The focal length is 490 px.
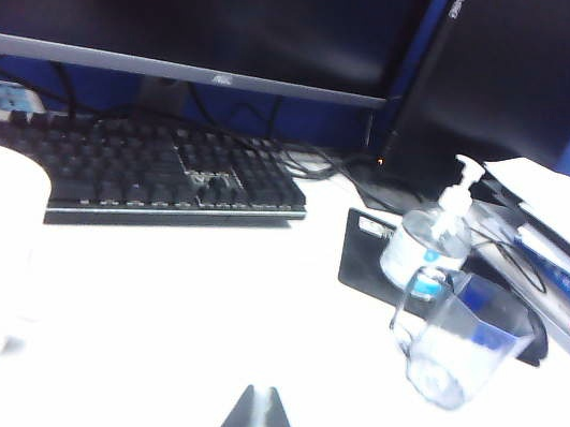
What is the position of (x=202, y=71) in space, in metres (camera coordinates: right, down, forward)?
(-0.089, -0.154, 0.528)

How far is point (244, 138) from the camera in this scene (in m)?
0.648

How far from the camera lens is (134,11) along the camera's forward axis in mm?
457

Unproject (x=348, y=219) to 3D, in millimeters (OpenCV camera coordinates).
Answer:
(91, 8, 693)

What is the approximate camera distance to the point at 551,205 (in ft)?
2.141

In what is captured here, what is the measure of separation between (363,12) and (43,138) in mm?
415

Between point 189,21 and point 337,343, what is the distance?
35.0cm

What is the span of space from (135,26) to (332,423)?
39.1cm

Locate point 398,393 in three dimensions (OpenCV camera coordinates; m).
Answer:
(0.101, 0.159, 0.434)

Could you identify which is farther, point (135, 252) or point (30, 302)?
point (135, 252)

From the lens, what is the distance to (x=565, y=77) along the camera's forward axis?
78.9cm

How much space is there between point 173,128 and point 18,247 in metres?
0.356

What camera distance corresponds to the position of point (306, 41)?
600 mm

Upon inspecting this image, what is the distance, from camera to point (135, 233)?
496 millimetres

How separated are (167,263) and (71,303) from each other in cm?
10.0

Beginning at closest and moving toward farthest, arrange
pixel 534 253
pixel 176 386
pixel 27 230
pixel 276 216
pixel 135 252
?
1. pixel 27 230
2. pixel 176 386
3. pixel 135 252
4. pixel 276 216
5. pixel 534 253

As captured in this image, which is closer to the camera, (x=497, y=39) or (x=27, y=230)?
(x=27, y=230)

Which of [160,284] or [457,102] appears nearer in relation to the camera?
[160,284]

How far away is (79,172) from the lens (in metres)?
0.479

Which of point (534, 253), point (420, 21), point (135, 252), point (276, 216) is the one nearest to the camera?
point (135, 252)

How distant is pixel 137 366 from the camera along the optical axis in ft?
1.195

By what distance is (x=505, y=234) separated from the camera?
28.10 inches

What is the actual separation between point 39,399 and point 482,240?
2.036 feet
